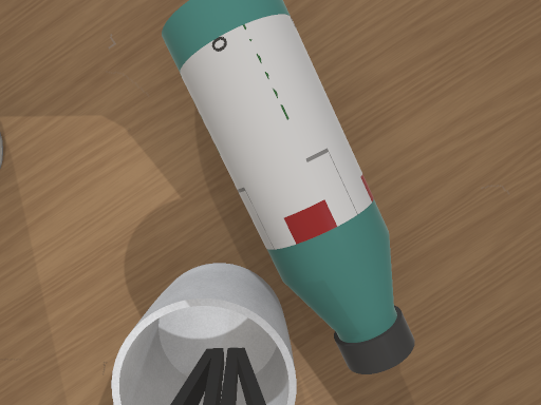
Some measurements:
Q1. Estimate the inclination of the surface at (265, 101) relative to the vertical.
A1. 90 degrees

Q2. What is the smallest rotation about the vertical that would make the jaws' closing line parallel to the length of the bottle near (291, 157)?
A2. 65 degrees

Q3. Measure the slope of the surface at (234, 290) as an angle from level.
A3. 90 degrees

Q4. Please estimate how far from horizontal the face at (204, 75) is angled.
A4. 39 degrees

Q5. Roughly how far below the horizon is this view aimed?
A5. 84 degrees

